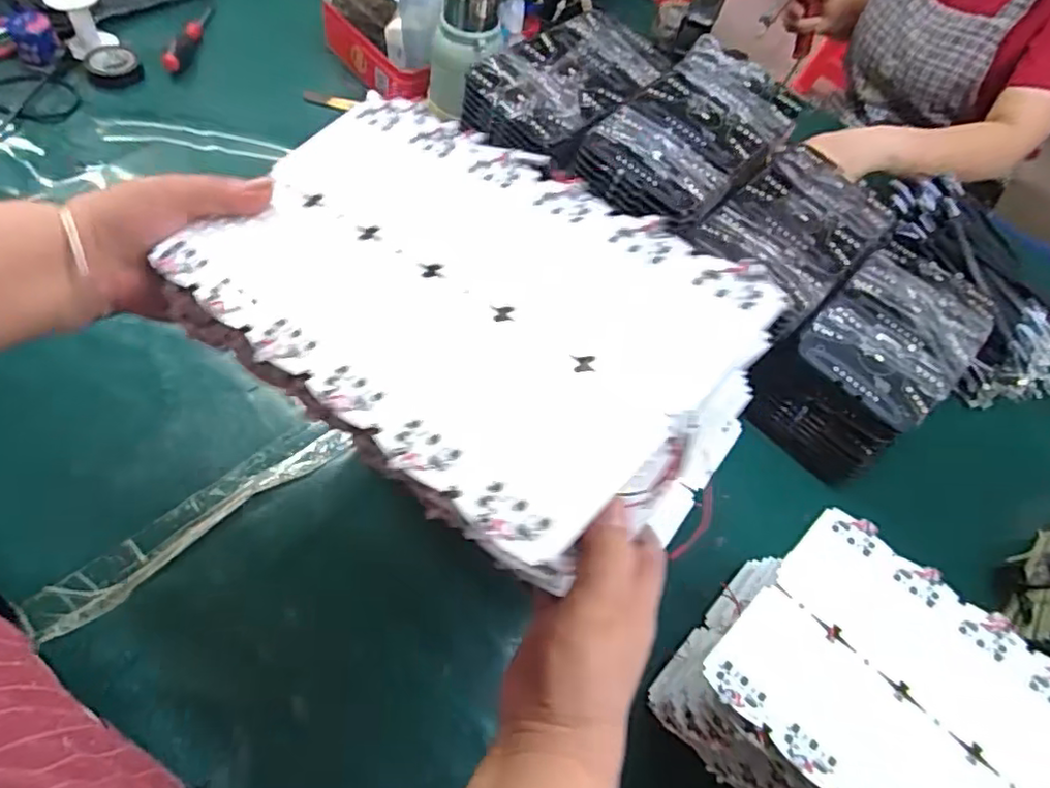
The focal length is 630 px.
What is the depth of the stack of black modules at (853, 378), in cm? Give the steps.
Opposite edges: (956, 276), (782, 450)
Actual size ≈ 26.5 cm
Apparent size = √((956 − 782)² + (450 − 276)²) = 246 px
Distance = focal length × actual size / apparent size = 630 × 26.5 / 246 = 67.9 cm
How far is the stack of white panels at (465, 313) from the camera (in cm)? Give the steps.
Opposite edges: (278, 159), (704, 484)
Actual size ≈ 30.0 cm
Apparent size = √((704 − 278)² + (484 − 159)²) = 536 px
Distance = focal length × actual size / apparent size = 630 × 30.0 / 536 = 35.3 cm
